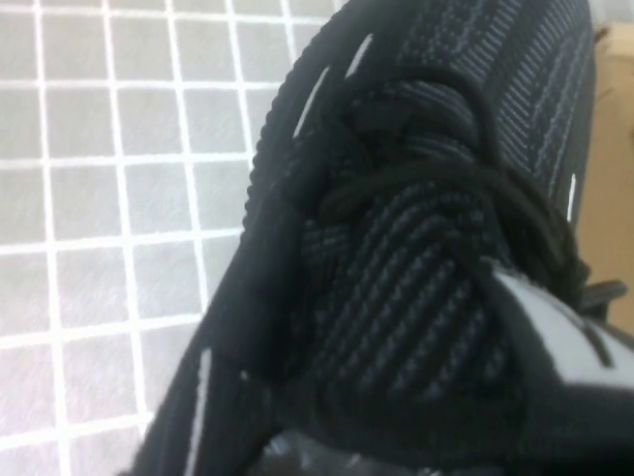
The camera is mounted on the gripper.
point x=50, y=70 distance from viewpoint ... 366 millimetres
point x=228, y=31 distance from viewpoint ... 411 millimetres
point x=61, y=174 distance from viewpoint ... 350 millimetres
